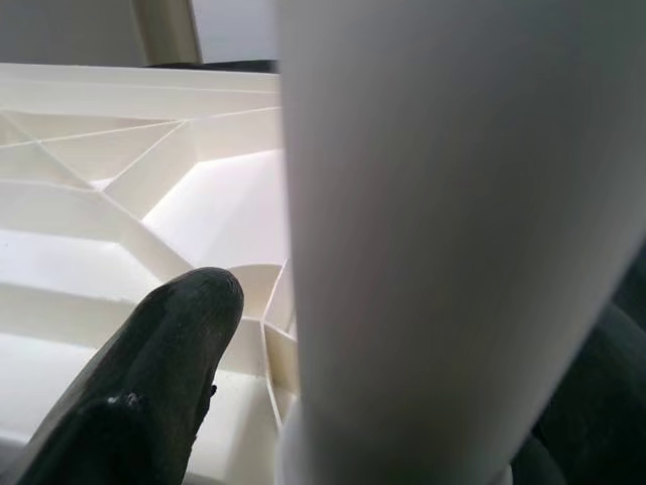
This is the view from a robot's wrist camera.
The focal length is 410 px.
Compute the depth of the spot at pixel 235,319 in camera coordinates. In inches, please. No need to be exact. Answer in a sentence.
The distance between the lens and the spot at pixel 235,319 is 4 in.
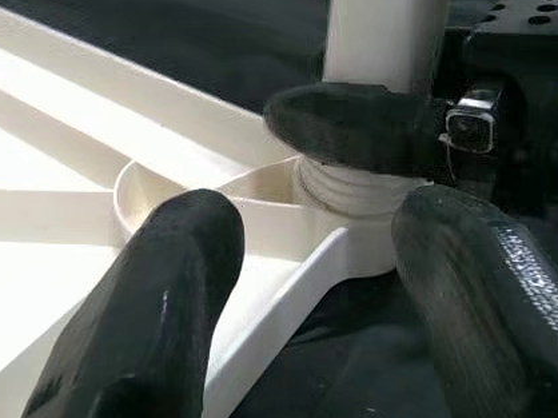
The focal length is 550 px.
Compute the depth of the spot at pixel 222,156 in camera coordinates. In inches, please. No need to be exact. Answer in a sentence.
The distance between the lens and the spot at pixel 222,156 is 10 in.
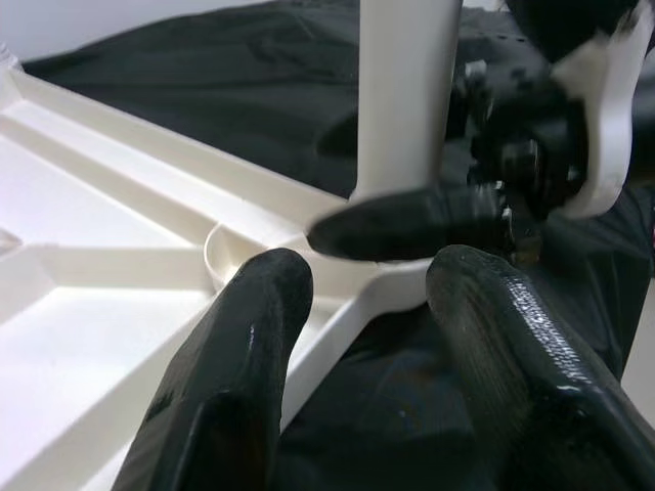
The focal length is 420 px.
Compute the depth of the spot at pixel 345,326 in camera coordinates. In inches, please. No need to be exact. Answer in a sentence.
The distance between the lens and the spot at pixel 345,326 is 8 in.
